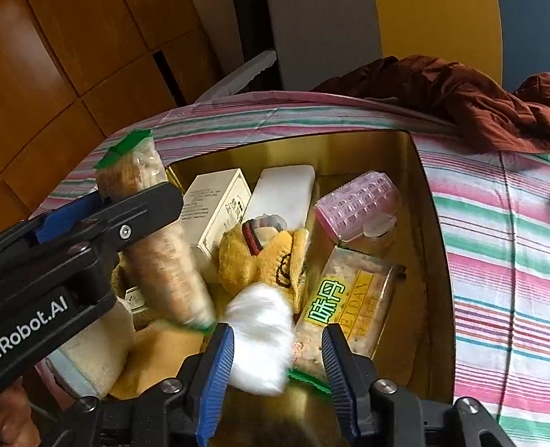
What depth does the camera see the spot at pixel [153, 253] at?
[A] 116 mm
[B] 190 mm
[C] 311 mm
A

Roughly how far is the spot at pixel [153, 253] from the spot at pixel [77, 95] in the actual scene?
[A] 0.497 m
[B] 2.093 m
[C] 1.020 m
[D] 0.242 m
C

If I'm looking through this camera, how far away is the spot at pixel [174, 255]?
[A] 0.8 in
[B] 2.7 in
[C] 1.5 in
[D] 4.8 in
D

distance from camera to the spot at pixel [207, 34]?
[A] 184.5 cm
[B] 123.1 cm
B

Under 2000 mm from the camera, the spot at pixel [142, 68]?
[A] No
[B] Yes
B

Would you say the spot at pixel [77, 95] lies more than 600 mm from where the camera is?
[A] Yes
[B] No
A

